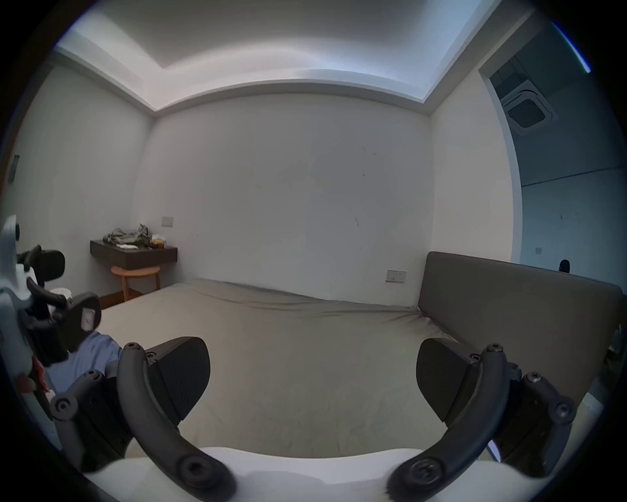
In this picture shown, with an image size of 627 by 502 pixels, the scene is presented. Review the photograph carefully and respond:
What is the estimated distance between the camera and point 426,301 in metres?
1.26

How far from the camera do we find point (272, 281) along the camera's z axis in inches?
57.85

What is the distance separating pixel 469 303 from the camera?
2.575 ft

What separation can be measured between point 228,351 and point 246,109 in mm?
1938

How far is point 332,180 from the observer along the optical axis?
1398mm

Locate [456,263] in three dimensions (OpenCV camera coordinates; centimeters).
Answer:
(92.2, 8.1, 96.8)

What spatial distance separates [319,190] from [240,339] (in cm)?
116.5

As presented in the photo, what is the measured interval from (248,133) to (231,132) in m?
0.18

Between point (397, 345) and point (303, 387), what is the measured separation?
565mm

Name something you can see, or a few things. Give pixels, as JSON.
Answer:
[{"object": "grey headboard", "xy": [508, 305]}, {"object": "wooden stool", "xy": [135, 274]}]

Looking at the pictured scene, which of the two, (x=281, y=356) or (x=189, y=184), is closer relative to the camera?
(x=281, y=356)

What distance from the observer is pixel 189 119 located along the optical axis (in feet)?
4.56

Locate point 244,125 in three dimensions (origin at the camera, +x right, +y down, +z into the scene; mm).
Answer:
(-638, -1166, 1387)

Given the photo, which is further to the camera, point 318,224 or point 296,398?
point 318,224

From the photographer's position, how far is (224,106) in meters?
1.37

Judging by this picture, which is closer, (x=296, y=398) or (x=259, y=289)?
(x=296, y=398)

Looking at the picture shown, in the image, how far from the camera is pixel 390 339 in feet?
2.87

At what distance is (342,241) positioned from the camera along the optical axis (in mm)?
1426
